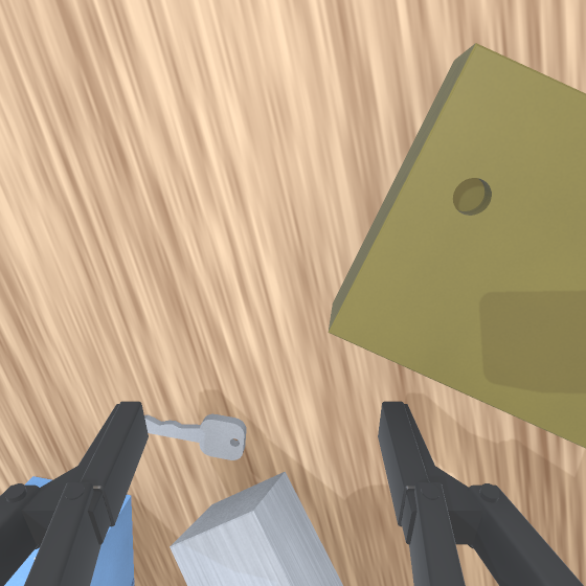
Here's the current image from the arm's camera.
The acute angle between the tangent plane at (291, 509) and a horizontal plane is 90°.
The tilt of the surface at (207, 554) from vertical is 70°.
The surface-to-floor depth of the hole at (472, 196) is 0.007 metres.
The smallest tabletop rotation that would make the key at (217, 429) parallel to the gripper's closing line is 6°.
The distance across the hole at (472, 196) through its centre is 0.010 metres.
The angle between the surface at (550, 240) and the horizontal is 0°.
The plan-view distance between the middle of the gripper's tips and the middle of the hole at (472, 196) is 0.094 metres.
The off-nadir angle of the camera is 21°.
